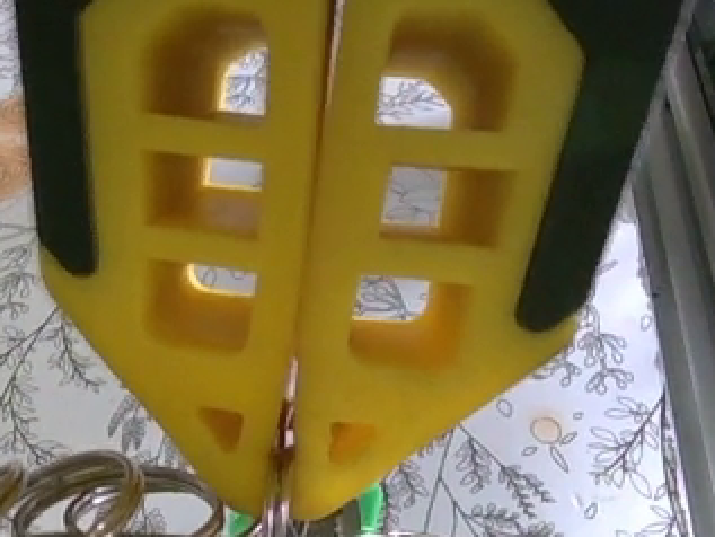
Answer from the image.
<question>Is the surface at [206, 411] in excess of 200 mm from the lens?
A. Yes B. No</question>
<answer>B</answer>
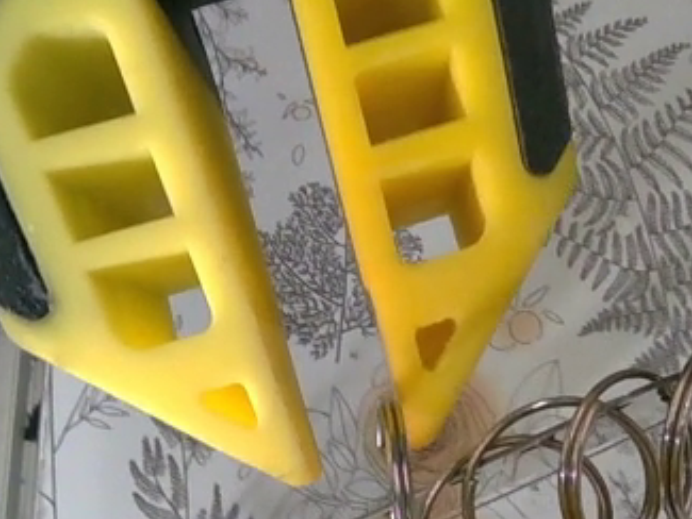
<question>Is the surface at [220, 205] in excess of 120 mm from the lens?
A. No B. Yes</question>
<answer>A</answer>
